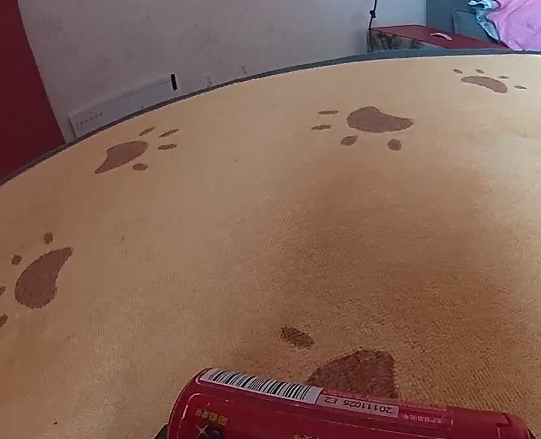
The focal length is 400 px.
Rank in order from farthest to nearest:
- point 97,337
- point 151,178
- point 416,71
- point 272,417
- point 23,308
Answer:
point 416,71 > point 151,178 > point 23,308 > point 97,337 > point 272,417

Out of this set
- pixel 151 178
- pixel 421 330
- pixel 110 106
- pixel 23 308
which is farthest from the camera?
pixel 110 106

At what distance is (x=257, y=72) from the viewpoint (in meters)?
1.489

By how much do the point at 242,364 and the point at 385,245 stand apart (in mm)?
77

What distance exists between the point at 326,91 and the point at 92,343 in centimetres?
24.2

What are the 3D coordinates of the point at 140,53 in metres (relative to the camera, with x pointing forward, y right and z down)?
(1.306, -0.478, -0.611)

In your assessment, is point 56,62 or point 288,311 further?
point 56,62

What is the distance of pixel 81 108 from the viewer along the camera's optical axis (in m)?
1.320

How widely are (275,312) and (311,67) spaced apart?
0.943ft

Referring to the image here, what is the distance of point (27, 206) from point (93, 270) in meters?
0.121

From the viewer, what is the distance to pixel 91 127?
136.9 cm

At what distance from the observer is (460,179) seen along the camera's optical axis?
0.194 m

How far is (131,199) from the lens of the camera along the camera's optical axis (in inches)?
8.84

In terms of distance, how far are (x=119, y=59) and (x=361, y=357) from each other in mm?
1449

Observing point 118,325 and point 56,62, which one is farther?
point 56,62

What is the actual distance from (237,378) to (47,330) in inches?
4.43

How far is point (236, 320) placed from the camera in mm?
145

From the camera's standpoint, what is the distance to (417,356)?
120 mm

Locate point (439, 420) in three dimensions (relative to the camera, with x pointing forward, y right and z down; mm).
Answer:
(78, 38, 46)

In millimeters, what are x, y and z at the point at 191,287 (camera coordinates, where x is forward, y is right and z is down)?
(161, -33, 27)

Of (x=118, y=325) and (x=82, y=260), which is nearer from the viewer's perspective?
(x=118, y=325)

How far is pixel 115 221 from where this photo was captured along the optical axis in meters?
0.210

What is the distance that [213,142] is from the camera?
258 millimetres
